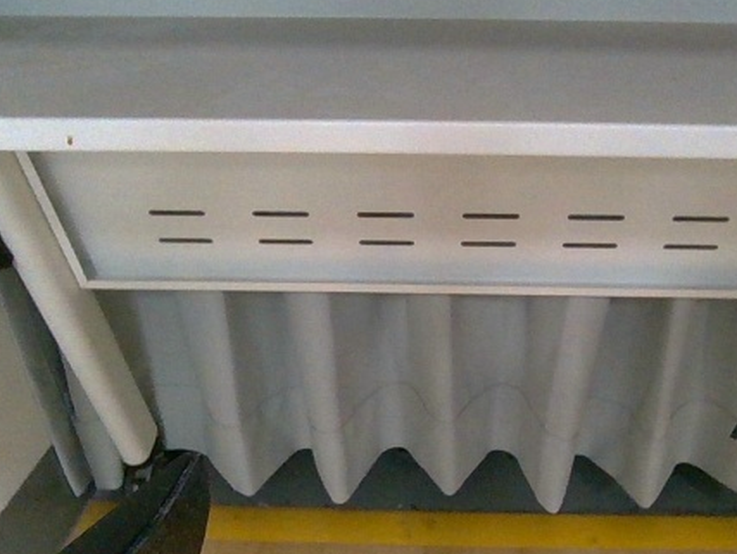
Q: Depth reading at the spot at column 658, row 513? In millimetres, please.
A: 788 mm
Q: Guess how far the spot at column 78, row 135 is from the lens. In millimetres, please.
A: 426 mm
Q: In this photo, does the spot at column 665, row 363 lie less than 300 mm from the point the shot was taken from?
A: Nope
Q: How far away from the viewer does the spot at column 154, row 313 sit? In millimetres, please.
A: 723 mm
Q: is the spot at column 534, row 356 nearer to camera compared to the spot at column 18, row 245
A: Nope
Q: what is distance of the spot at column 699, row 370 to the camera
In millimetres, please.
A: 731 mm
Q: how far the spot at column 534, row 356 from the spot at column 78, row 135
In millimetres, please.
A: 483 mm
